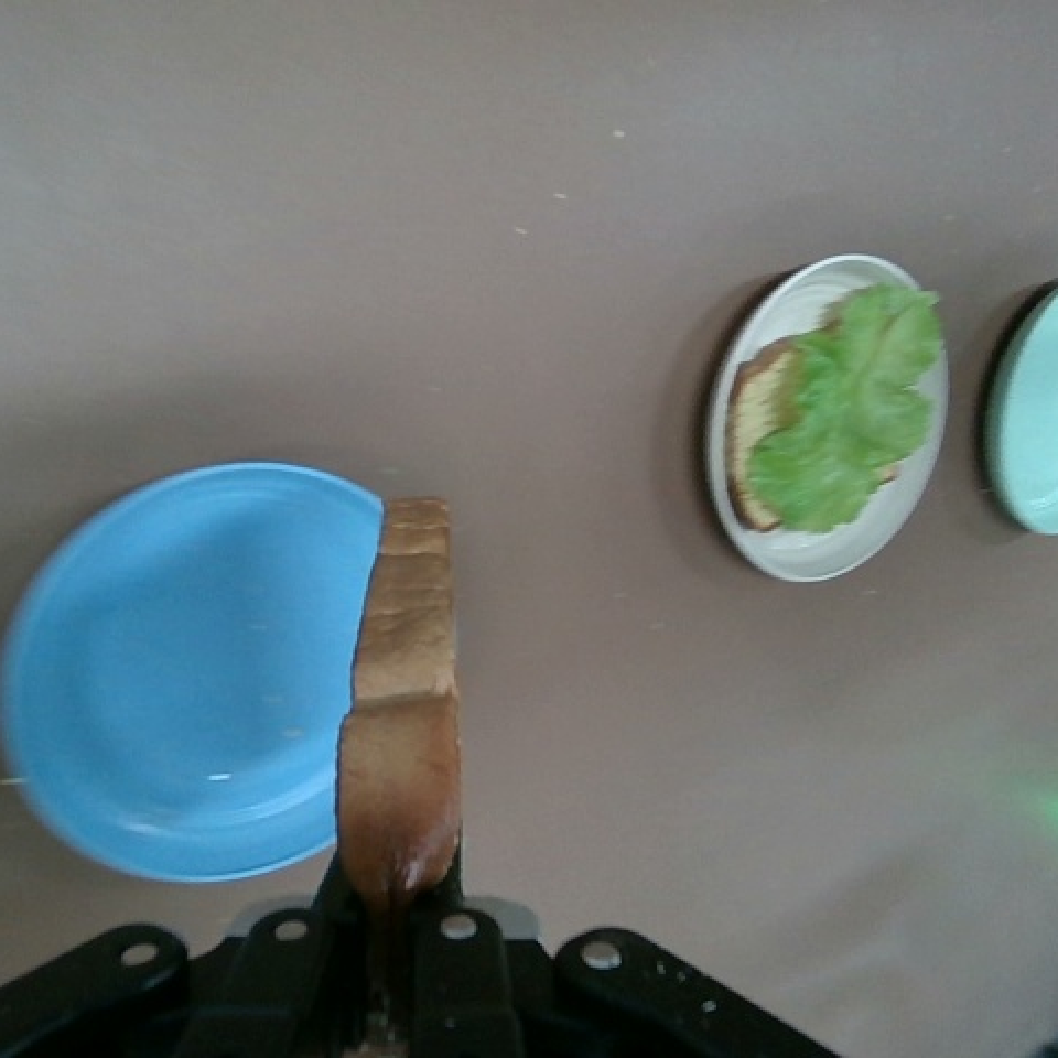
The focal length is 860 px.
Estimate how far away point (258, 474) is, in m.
0.372
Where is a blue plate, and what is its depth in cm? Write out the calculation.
Position in the image: (184, 640)
Edge pixels: (148, 876), (208, 471)
Size in the image = √((208 - 148)² + (876 - 471)²) = 409 px
Real size ≈ 18.7 cm
Distance = focal length · real size / size in the image = 860 · 18.7 / 409 = 39.3 cm
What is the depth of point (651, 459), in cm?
49.5
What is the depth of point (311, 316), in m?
0.386
